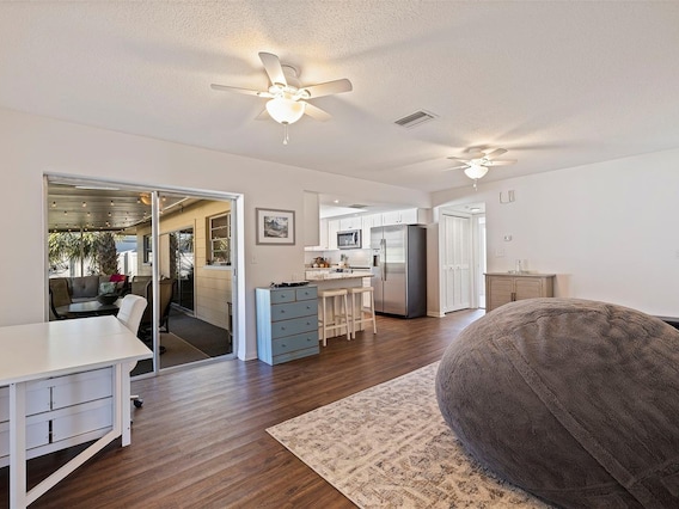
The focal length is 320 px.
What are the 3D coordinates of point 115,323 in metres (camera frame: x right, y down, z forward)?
(-1.87, 0.57, 2.67)

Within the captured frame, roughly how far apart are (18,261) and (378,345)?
4.05 metres

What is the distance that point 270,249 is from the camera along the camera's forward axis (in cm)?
445

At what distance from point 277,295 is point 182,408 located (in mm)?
1574

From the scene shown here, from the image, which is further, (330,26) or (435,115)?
(435,115)

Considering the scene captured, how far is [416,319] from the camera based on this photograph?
6.57 meters

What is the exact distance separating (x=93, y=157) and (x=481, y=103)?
12.1 ft

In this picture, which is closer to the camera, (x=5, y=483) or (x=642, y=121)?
(x=5, y=483)

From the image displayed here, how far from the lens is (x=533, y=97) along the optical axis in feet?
8.98

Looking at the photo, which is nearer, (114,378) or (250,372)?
(114,378)

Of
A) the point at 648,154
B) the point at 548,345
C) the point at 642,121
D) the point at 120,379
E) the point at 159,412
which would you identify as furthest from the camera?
the point at 648,154

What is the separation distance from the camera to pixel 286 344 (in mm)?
4020

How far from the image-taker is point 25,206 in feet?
9.29

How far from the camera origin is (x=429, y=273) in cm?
697

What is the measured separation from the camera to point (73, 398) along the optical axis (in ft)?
6.92

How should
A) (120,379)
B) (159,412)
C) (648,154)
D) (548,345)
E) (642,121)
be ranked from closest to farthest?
(548,345), (120,379), (159,412), (642,121), (648,154)

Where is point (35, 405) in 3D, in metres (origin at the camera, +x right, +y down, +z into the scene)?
(-1.88, 0.93, 1.98)

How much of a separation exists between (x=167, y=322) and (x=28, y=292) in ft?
4.71

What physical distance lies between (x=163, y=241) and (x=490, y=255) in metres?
5.33

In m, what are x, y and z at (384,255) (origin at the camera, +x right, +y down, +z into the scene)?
(0.96, 0.01, 7.02)

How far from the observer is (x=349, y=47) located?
2040mm

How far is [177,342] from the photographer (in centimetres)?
423

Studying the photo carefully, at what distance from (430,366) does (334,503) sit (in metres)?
2.36
